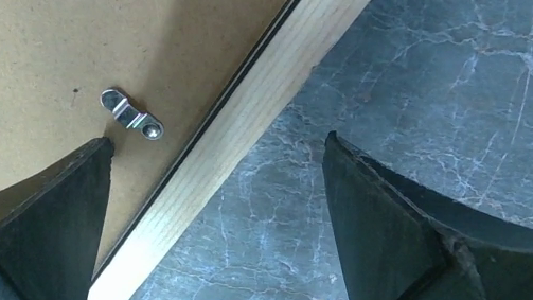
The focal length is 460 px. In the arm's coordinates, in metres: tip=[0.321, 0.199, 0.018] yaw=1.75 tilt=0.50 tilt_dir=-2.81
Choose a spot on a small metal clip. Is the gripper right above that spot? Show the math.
Small metal clip: at (131, 117)
Going straight down, the gripper lands at: (216, 146)
Error right in the picture ≈ -0.028 m
Error up in the picture ≈ 0.009 m
Picture right, in the arm's axes = (cos(yaw), sin(yaw)) = (cos(1.75), sin(1.75)) = (-0.178, 0.984)
Picture up, in the arm's axes = (-sin(yaw), cos(yaw)) = (-0.984, -0.178)
Move = error right × picture right + error up × picture up = -0.028 × (-0.178, 0.984) + 0.009 × (-0.984, -0.178) = (-0.004, -0.029) m
Target = tip + move = (0.321, 0.199) + (-0.004, -0.029) = (0.317, 0.170) m
Distance to move = √((-0.004)² + (-0.029)²) = 0.029 m
Lined up (within 0.02 m)? 0.029 ≥ 0.02, so no
